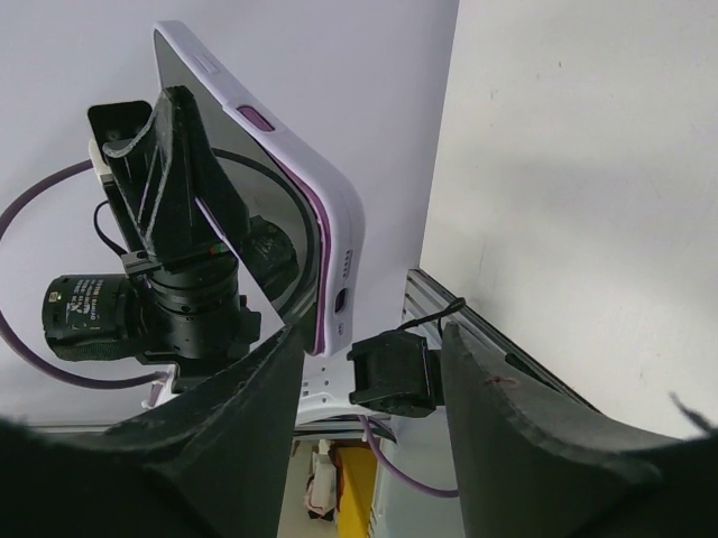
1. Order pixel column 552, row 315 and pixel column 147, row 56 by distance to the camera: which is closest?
Pixel column 552, row 315 is closer to the camera.
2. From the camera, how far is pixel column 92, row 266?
That's 0.724m.
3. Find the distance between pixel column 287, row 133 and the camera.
It's about 0.157m away.
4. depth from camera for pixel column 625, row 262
Approximately 0.346m.
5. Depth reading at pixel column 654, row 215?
That's 0.321m.
